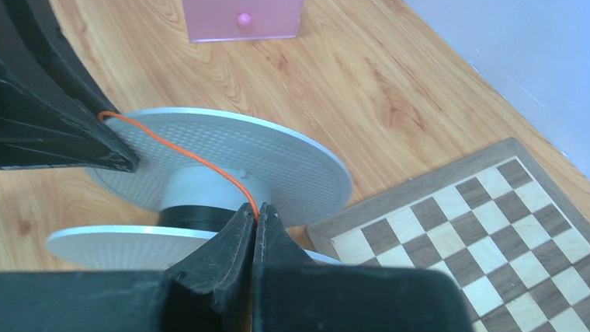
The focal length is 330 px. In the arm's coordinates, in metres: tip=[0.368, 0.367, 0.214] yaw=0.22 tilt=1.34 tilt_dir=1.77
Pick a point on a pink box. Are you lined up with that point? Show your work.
Pink box: at (228, 13)
Going straight down, the gripper lands at: (241, 281)
Error right in the image ≈ -0.029 m
Error up in the image ≈ 0.315 m
Image right, in the arm's axes = (cos(yaw), sin(yaw)) = (cos(0.22), sin(0.22)) = (0.976, 0.218)
Image up, in the arm's axes = (-sin(yaw), cos(yaw)) = (-0.218, 0.976)
Move = error right × image right + error up × image up = -0.029 × (0.976, 0.218) + 0.315 × (-0.218, 0.976) = (-0.097, 0.301) m
Goal = tip + move = (0.368, 0.367) + (-0.097, 0.301) = (0.271, 0.668) m
Length of the move = √((-0.097)² + 0.301²) = 0.316 m
Lined up (within 0.02 m)? 0.316 ≥ 0.02, so no
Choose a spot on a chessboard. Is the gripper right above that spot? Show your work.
Chessboard: at (480, 221)
Going straight down, the gripper lands at: (241, 281)
Error right in the image ≈ 0.247 m
Error up in the image ≈ 0.060 m
Image right, in the arm's axes = (cos(yaw), sin(yaw)) = (cos(0.22), sin(0.22)) = (0.976, 0.218)
Image up, in the arm's axes = (-sin(yaw), cos(yaw)) = (-0.218, 0.976)
Move = error right × image right + error up × image up = 0.247 × (0.976, 0.218) + 0.060 × (-0.218, 0.976) = (0.228, 0.112) m
Goal = tip + move = (0.368, 0.367) + (0.228, 0.112) = (0.596, 0.479) m
Length of the move = √(0.228² + 0.112²) = 0.254 m
Lined up (within 0.02 m)? 0.254 ≥ 0.02, so no
